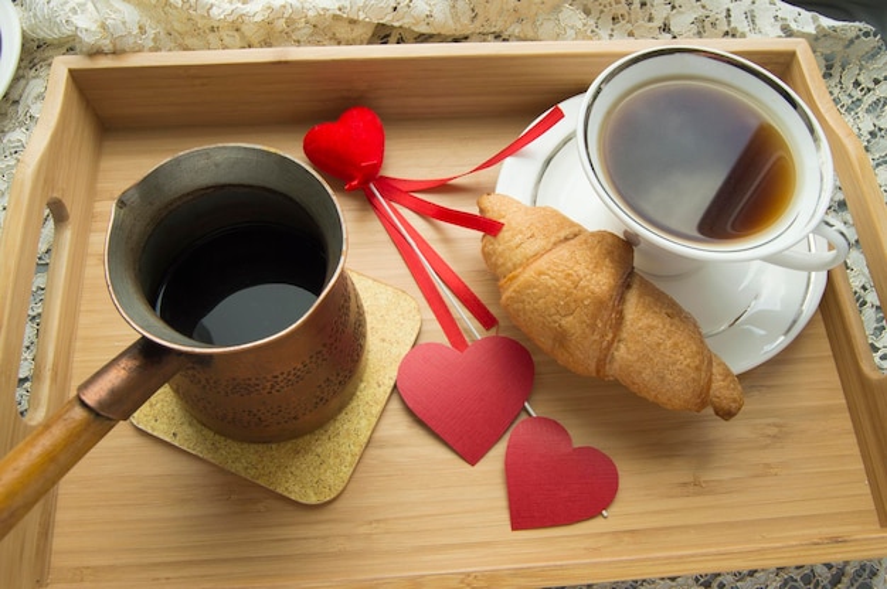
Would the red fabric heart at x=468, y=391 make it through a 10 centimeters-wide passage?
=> yes
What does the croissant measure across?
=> 5.3 centimeters
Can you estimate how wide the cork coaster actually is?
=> 9.5 centimeters
